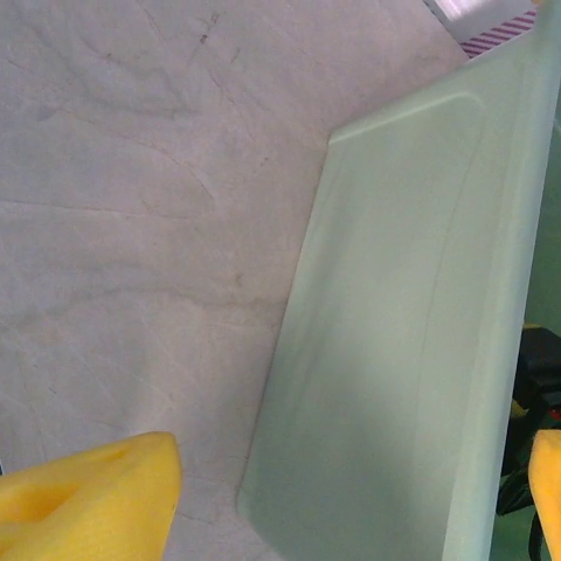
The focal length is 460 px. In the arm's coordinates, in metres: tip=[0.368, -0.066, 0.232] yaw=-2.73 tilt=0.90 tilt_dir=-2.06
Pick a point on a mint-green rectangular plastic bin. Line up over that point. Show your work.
Mint-green rectangular plastic bin: pixel (510, 193)
Where the gripper would land: (74, 367)
Gap right in the image ~ 0.113 m
Gap up in the image ~ 0.077 m
Image right, in the arm's axes = (cos(yaw), sin(yaw)) = (cos(-2.73), sin(-2.73)) = (-0.916, -0.400)
Image up, in the arm's axes = (-sin(yaw), cos(yaw)) = (0.400, -0.916)
Move = gap right * image right + gap up * image up = 0.113 * (-0.916, -0.400) + 0.077 * (0.400, -0.916) = (-0.073, -0.116) m
Target = tip + move = (0.368, -0.066) + (-0.073, -0.116) = (0.295, -0.182) m
Distance to move = sqrt((-0.073)**2 + (-0.116)**2) = 0.137 m
Lined up already (within 0.02 m)? 0.137 >= 0.02, so no
